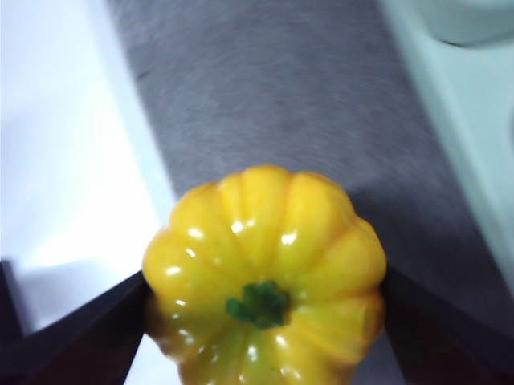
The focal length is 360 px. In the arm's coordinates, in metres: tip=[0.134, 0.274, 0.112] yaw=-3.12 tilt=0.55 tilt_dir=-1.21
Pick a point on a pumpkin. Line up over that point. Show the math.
Pumpkin: at (264, 281)
Going straight down, the gripper lands at: (266, 278)
Offset right in the picture ≈ 0.003 m
Offset up in the picture ≈ 0.001 m
Picture right, in the arm's axes = (cos(yaw), sin(yaw)) = (cos(-3.12), sin(-3.12)) = (-1.000, -0.022)
Picture up, in the arm's axes = (-sin(yaw), cos(yaw)) = (0.022, -1.000)
Move = offset right × picture right + offset up × picture up = 0.003 × (-1.000, -0.022) + 0.001 × (0.022, -1.000) = (-0.003, -0.001) m
Target = tip + move = (0.134, 0.274) + (-0.003, -0.001) = (0.131, 0.273) m
Length of the move = √((-0.003)² + (-0.001)²) = 0.003 m
Already lined up (within 0.02 m)? 0.003 < 0.02, so yes
